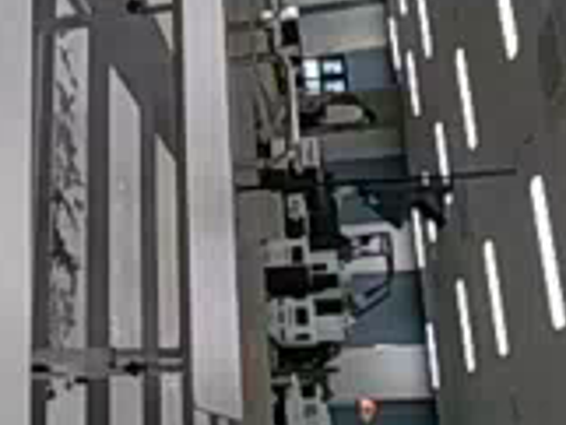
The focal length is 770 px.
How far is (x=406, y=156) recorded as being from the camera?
12597mm

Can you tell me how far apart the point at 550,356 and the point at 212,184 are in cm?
602.8

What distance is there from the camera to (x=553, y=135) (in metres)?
6.46

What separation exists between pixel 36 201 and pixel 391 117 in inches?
413.31

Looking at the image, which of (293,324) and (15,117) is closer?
(15,117)

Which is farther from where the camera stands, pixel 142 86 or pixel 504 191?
pixel 504 191

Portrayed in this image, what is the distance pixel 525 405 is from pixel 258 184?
3396 mm

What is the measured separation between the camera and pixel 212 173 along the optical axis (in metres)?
1.68

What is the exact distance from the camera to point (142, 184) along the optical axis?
4092 mm

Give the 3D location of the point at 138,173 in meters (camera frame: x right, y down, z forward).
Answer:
(-0.782, -0.208, 4.050)

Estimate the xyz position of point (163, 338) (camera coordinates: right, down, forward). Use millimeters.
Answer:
(-688, 719, 4304)

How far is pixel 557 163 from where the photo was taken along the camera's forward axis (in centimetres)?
637.6

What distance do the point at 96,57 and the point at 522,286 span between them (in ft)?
18.16

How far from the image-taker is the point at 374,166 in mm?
12590

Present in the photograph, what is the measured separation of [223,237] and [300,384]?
312.85 inches

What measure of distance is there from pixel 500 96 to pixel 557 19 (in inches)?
78.89

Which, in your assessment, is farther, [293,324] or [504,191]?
[293,324]

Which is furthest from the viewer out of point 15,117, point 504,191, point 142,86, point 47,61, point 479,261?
point 479,261

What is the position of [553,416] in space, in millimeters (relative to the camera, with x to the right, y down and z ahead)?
(2249, 1748, 7144)

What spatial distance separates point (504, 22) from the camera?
7466 mm

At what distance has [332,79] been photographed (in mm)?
12573

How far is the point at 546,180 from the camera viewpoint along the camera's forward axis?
6707 mm

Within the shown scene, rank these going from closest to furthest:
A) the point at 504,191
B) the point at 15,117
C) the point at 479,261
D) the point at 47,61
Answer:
the point at 15,117, the point at 47,61, the point at 504,191, the point at 479,261
